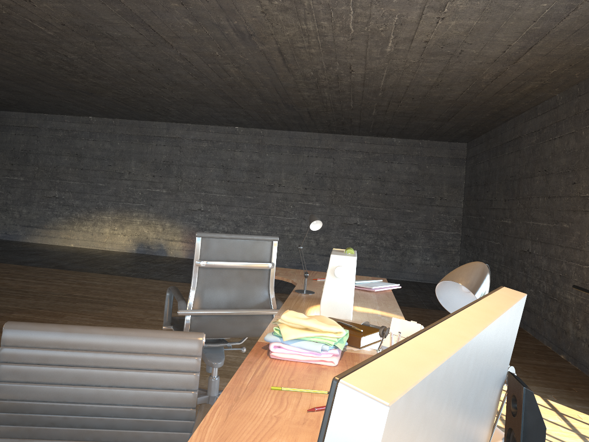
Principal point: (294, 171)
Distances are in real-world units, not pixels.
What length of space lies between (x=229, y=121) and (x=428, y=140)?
3.65 m

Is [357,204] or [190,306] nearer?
[190,306]

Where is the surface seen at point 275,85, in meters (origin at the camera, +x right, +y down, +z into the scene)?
(-0.22, -1.00, 5.89)

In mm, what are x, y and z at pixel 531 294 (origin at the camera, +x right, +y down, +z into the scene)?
(2560, 1330, 5478)

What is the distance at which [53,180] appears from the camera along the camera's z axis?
10178mm

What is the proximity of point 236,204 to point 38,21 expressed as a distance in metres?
5.88

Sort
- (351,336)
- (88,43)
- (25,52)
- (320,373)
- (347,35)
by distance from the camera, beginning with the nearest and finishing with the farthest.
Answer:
(320,373) < (351,336) < (347,35) < (88,43) < (25,52)

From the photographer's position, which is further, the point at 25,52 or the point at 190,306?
the point at 25,52

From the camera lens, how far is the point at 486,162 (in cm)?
782

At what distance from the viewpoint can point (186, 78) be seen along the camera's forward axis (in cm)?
593

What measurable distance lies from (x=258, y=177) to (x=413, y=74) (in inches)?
207

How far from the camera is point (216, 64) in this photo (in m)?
5.18

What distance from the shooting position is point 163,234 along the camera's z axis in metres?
9.85

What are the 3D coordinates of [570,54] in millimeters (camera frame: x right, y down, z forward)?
(2140, -907, 3930)

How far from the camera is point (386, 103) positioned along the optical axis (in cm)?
639

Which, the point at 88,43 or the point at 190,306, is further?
the point at 88,43

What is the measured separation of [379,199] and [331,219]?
963 mm

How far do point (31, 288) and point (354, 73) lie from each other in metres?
4.20

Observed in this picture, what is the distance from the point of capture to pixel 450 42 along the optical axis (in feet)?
12.8

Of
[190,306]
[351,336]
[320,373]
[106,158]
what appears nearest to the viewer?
[320,373]

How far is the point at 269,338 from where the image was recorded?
1.55 m

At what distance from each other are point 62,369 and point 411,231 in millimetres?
8566

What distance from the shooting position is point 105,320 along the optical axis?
454cm
